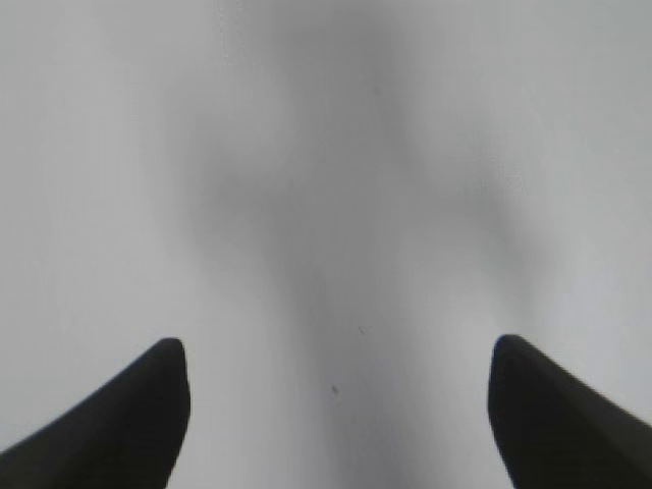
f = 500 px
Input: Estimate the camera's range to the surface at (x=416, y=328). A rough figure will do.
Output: 238 mm
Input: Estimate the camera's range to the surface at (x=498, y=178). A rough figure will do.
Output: 219 mm
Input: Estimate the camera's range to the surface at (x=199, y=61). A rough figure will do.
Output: 257 mm
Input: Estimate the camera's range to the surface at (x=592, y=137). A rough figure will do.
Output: 207 mm
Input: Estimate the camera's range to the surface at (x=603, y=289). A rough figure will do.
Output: 213 mm
